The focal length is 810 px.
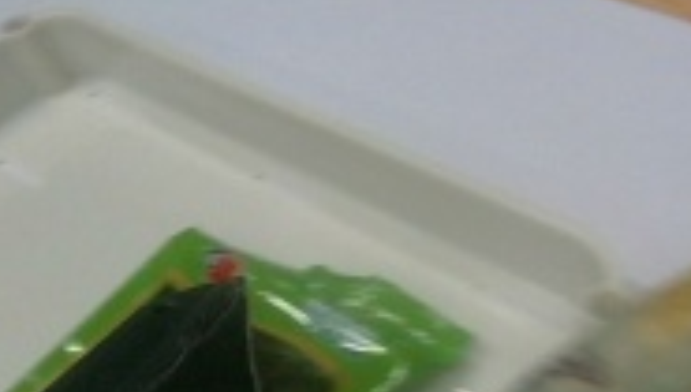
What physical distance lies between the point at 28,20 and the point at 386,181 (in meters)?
0.21

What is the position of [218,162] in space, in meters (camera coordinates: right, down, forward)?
(-0.054, -0.014, 0.375)

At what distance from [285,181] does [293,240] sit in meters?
0.03

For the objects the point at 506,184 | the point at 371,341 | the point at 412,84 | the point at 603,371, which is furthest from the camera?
the point at 412,84

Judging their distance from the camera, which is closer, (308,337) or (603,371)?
(603,371)

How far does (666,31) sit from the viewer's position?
380 mm

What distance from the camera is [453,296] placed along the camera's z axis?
295 mm

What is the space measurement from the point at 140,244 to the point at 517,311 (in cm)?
15.8

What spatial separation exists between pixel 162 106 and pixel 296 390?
0.621 ft

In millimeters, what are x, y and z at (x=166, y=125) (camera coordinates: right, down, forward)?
(-80, -31, 398)

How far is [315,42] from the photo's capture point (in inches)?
16.81

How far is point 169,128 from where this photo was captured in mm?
395

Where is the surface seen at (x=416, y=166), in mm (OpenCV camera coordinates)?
(26, -10, 294)

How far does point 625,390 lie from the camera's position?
0.13 m

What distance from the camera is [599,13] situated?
0.40m

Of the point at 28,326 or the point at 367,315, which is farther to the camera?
the point at 28,326

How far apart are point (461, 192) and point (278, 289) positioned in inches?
2.81

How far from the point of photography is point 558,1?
1.349 feet

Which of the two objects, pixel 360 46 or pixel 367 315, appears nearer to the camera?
pixel 367 315

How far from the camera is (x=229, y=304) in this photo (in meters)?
0.09

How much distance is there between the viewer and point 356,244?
0.32 m

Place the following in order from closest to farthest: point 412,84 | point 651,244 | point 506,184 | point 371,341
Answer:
1. point 371,341
2. point 651,244
3. point 506,184
4. point 412,84

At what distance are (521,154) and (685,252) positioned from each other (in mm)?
83
